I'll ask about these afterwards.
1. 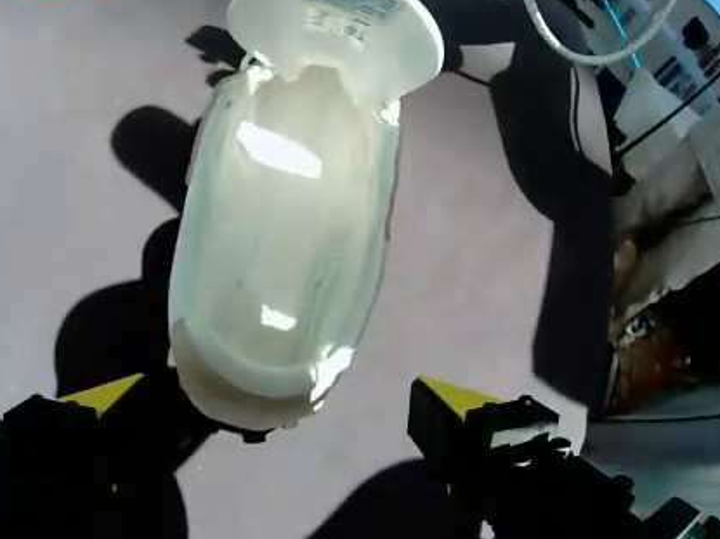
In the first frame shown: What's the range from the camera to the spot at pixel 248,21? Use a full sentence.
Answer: The camera's distance to the spot at pixel 248,21 comes out to 10.6 cm.
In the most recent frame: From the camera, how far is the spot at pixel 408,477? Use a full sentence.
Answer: From the look of it, the spot at pixel 408,477 is 22.1 cm from the camera.
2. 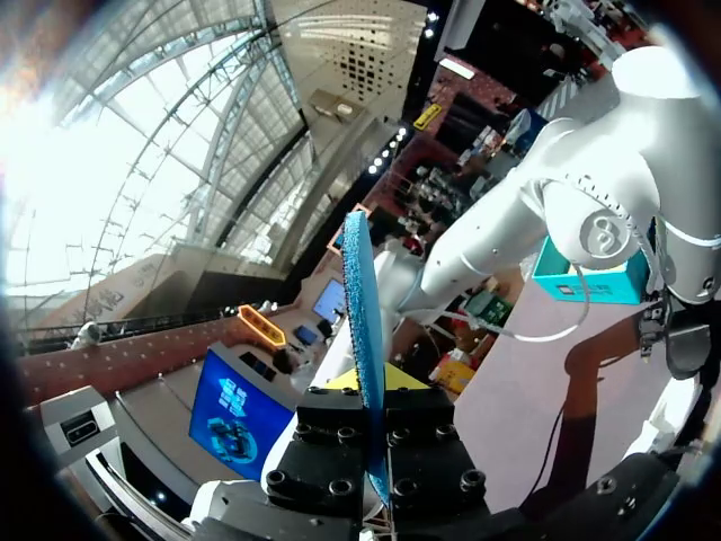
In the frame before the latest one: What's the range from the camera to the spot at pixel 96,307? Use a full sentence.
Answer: The spot at pixel 96,307 is at a depth of 18.4 cm.
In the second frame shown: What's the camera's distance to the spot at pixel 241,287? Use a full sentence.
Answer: In camera coordinates, the spot at pixel 241,287 has a depth of 557.4 cm.
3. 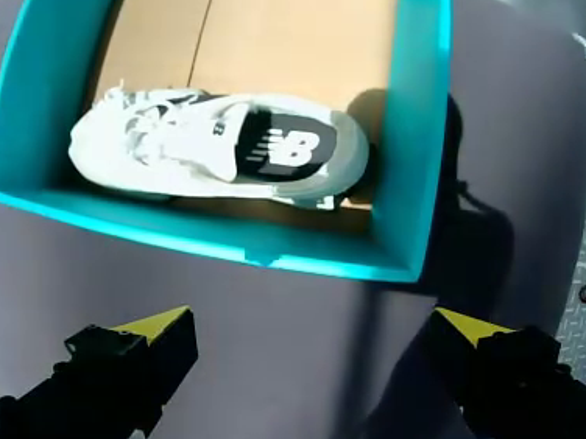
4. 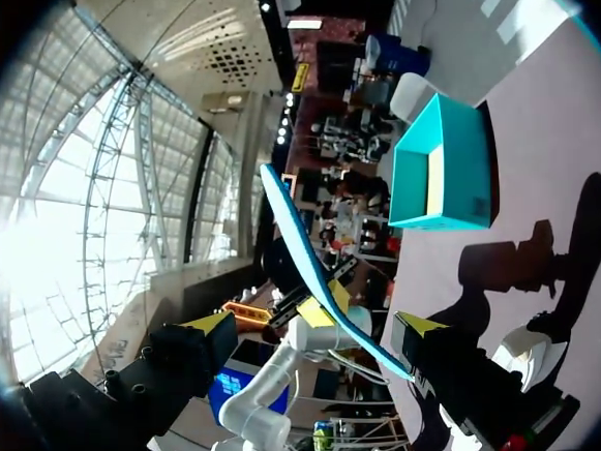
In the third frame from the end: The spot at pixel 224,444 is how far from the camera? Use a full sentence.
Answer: The spot at pixel 224,444 appears at a camera distance of 103.8 cm.
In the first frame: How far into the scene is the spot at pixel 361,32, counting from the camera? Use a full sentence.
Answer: Relative to the camera, the spot at pixel 361,32 sits at a depth of 12.0 cm.
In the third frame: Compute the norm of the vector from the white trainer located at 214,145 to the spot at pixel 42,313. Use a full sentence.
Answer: The segment joining the white trainer located at 214,145 and the spot at pixel 42,313 has a length of 39.0 cm.
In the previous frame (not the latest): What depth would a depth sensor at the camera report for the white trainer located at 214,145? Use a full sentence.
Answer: The z-distance from the camera to the white trainer located at 214,145 is 21.4 cm.
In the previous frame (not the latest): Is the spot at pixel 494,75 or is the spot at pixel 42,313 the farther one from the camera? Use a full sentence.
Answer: For the spot at pixel 494,75 versus the spot at pixel 42,313, the deeper object is the spot at pixel 42,313.
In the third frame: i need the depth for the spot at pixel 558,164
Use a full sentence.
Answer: The camera sees the spot at pixel 558,164 at a depth of 31.3 cm.
